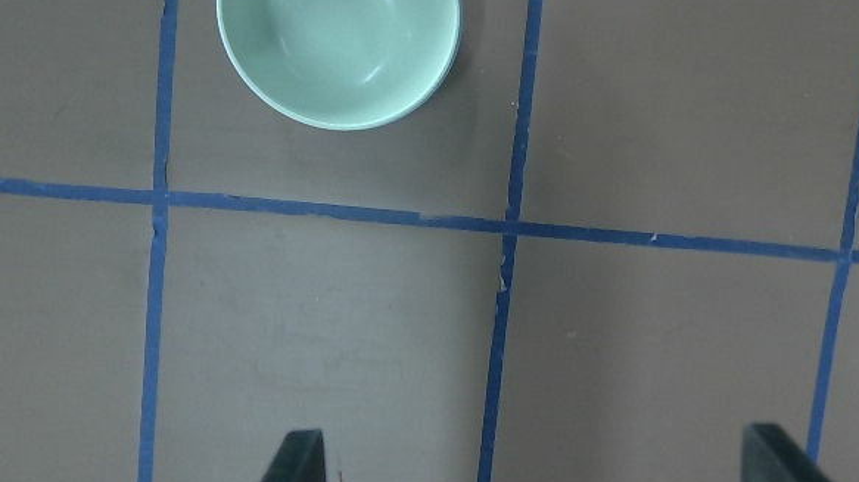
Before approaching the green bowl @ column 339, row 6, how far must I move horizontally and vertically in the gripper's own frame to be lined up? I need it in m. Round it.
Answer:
0.10 m to the left, 0.15 m up.
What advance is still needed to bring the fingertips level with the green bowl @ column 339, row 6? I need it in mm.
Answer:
Approximately 304 mm.
